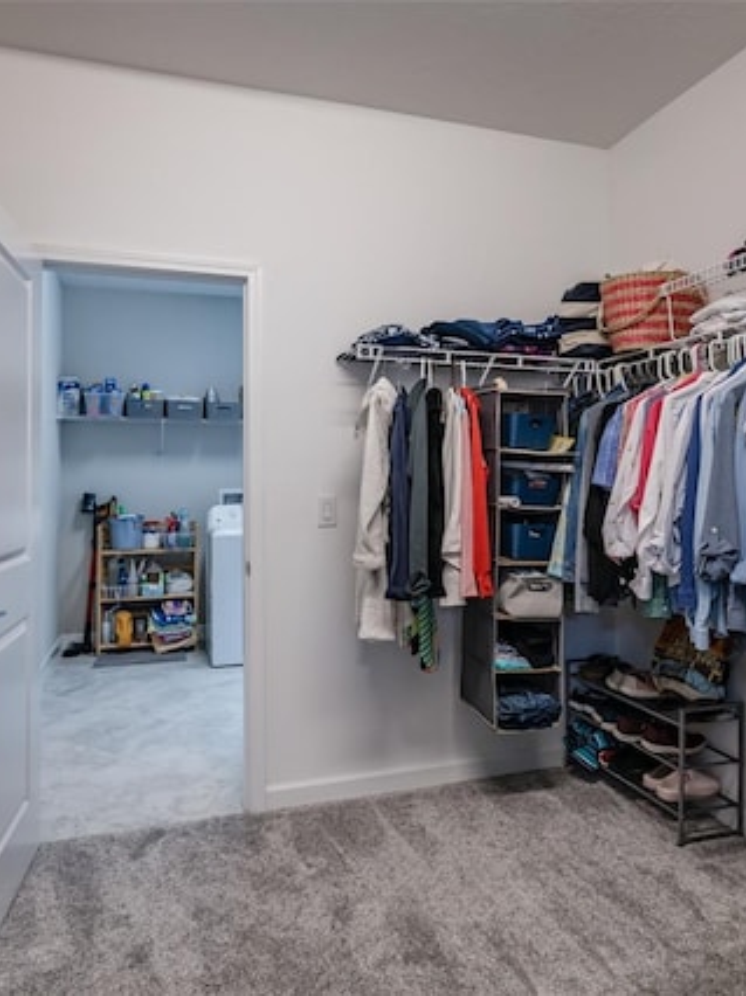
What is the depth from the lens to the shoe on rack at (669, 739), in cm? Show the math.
Opposite edges: (640, 736), (705, 745)
Physical size parallel to the image plane ≈ 24.3 cm
Apparent size = √((705 - 640)² + (745 - 736)²) = 66 px
Focal length ≈ 650 px
Depth = focal length × physical size / apparent size = 650 × 24.3 / 66 = 239.3 cm
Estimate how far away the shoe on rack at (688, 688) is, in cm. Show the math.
Opposite edges: (654, 682), (724, 697)
Physical size parallel to the image plane ≈ 25.8 cm
Apparent size = √((724 - 654)² + (697 - 682)²) = 72 px
Depth = focal length × physical size / apparent size = 650 × 25.8 / 72 = 232.9 cm
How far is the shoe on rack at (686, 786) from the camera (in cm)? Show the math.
Opposite edges: (647, 787), (717, 780)
Physical size parallel to the image plane ≈ 24.5 cm
Apparent size = √((717 - 647)² + (787 - 780)²) = 70 px
Depth = focal length × physical size / apparent size = 650 × 24.5 / 70 = 227.5 cm
